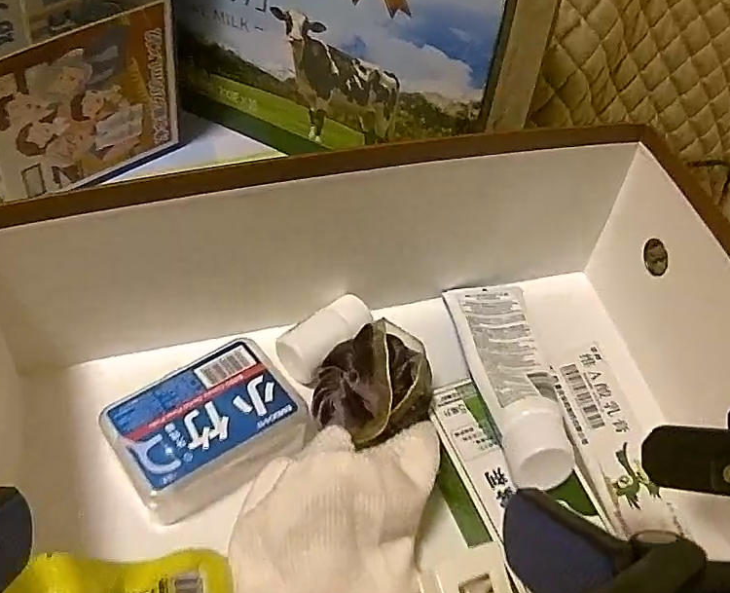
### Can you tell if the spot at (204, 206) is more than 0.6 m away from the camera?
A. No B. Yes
A.

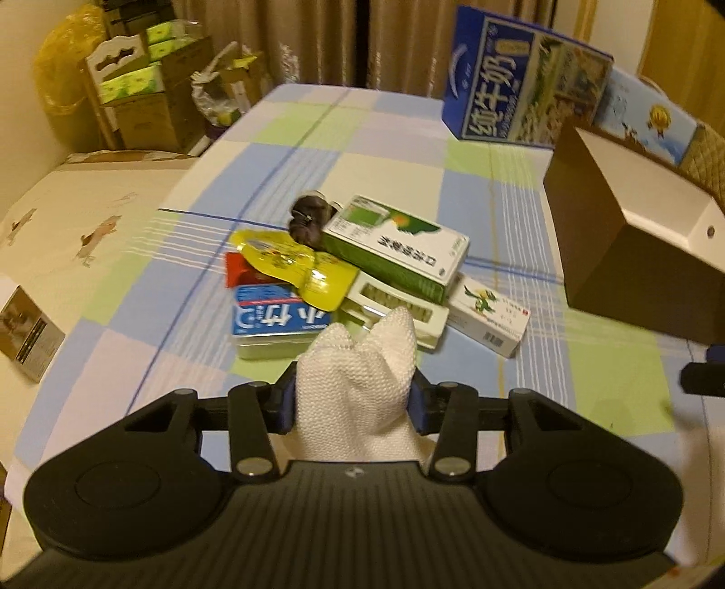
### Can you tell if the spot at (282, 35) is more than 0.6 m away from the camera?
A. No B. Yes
B.

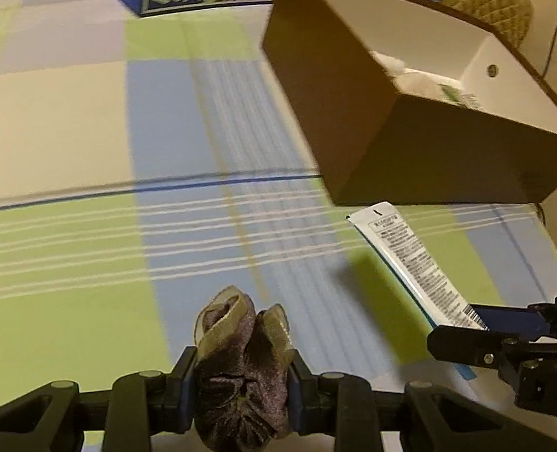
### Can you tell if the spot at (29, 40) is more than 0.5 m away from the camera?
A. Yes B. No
B.

